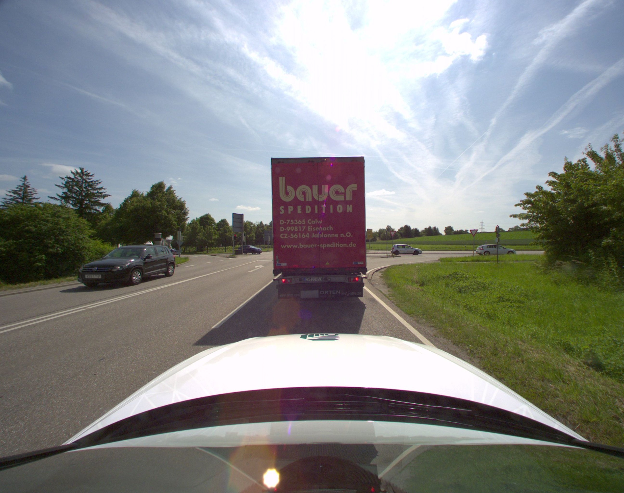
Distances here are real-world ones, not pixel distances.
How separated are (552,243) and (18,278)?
88.8 feet

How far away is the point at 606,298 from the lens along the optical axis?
20.8 feet

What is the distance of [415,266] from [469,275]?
585 centimetres

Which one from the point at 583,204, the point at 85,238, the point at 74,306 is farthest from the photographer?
the point at 85,238

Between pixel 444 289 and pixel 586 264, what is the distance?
18.0 ft

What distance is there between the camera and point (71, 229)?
1467 centimetres

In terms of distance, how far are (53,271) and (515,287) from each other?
22.5 m

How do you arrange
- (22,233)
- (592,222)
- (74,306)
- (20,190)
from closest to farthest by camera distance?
(74,306) → (592,222) → (22,233) → (20,190)

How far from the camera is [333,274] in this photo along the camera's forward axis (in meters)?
8.60

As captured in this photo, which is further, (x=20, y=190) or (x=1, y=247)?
(x=20, y=190)

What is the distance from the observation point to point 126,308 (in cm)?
586

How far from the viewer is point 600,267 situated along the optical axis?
7.67 m

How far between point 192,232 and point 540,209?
8337cm

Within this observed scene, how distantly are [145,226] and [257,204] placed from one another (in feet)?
98.4

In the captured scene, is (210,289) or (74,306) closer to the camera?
(74,306)

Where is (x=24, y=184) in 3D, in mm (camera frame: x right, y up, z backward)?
(-56692, 11680, -45419)

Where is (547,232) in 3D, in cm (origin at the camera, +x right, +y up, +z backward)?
(1018, 53, -1030)

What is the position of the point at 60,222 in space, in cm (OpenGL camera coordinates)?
(-1500, 132, -1368)

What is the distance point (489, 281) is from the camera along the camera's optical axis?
364 inches

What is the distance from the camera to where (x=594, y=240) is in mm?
8767

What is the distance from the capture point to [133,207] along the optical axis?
1082 inches

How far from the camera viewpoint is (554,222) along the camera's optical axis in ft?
34.5

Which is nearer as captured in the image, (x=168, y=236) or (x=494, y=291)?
(x=494, y=291)
